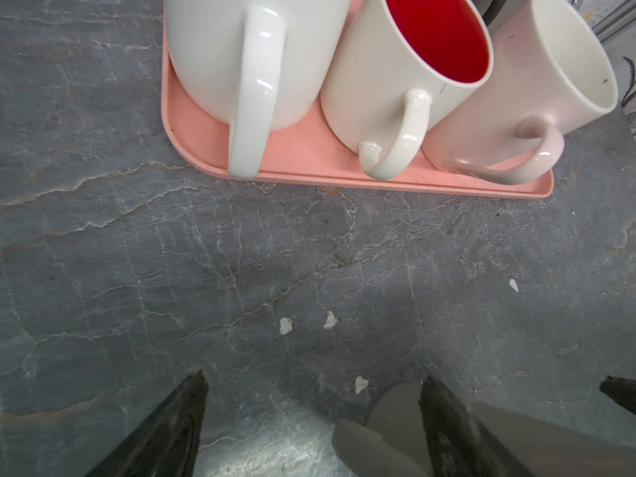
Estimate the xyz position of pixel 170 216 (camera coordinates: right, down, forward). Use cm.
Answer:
(-8.2, -1.1, 14.7)

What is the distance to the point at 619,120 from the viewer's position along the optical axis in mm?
475

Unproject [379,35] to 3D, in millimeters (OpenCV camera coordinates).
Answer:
(31, -97, 136)

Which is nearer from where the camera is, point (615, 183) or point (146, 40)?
point (146, 40)

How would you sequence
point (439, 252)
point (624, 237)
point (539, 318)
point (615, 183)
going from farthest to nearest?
1. point (615, 183)
2. point (624, 237)
3. point (539, 318)
4. point (439, 252)

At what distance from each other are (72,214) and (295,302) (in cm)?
12.3

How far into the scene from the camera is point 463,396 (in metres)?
0.197

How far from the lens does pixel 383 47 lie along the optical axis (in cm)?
13.8

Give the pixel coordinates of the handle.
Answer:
(365, 449)

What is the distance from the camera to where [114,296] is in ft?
0.421

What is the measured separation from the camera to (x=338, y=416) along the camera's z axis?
0.518 ft

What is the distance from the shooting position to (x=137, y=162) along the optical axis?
0.147 metres

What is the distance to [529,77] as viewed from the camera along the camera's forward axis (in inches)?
6.00

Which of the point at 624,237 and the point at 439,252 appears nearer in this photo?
the point at 439,252

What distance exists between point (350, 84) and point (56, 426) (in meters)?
0.214

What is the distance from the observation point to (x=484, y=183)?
26.3 cm

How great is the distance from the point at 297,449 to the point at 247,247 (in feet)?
0.352

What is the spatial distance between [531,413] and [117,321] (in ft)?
0.984
